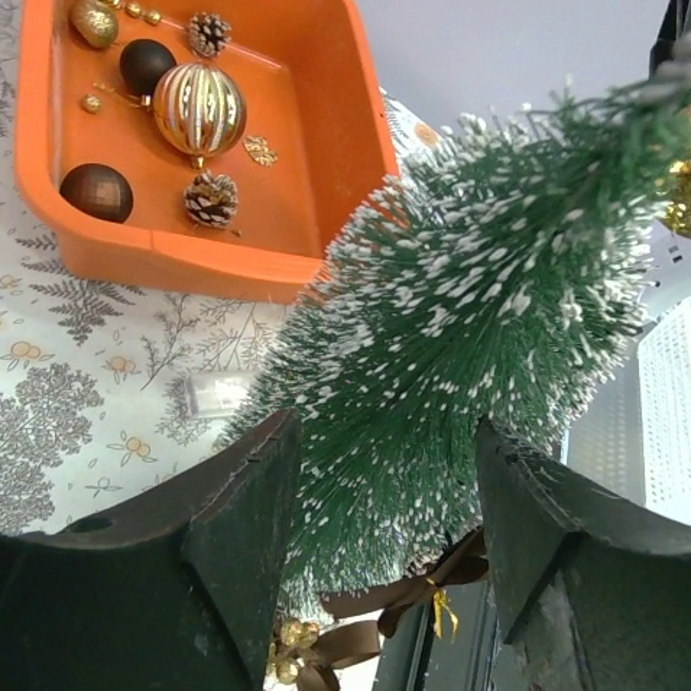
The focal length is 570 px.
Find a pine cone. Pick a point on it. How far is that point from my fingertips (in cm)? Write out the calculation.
Where the fingertips would meet: at (385, 425), depth ≈ 14.9 cm
Pine cone: at (208, 32), depth ≈ 54.6 cm
Forward = object depth - fingertip depth = 54.6 - 14.9 = 39.7 cm
Right of the fingertips ≈ -17.8 cm
Down from the fingertips ≈ -33.2 cm
Straight-line distance = √(forward² + right² + down²) = √(39.7² + (-17.8)² + (-33.2)²) = 54.7 cm
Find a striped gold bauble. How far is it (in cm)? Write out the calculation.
Pixel: (198, 104)
Edges: (168, 140), (230, 78)
Size in the image = √((230 - 168)² + (140 - 78)²) = 88 px
Actual size ≈ 7.4 cm
Distance from the camera = focal length × actual size / size in the image = 570 × 7.4 / 88 = 47.9 cm
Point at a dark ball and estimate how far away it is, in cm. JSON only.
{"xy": [96, 188], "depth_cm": 39.6}
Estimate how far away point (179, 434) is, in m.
0.405
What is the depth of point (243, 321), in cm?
47.5
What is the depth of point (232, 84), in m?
0.475
